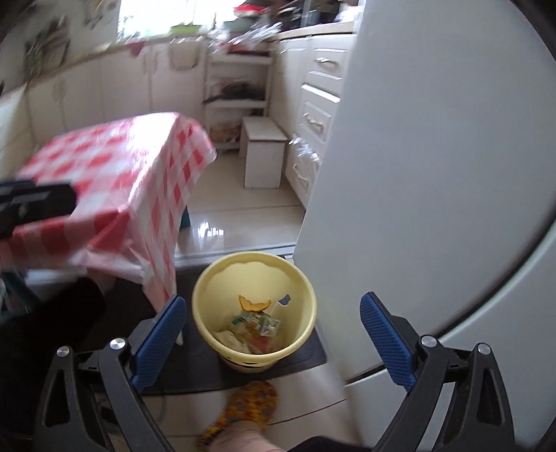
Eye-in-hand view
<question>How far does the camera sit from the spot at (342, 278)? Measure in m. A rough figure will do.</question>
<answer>0.42 m</answer>
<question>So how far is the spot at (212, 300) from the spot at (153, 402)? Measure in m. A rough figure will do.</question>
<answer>0.34 m</answer>
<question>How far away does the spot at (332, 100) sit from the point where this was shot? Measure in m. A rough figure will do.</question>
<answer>0.60 m</answer>
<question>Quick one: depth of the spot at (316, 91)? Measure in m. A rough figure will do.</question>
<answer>0.69 m</answer>
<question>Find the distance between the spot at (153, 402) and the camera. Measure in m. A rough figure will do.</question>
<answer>0.36 m</answer>
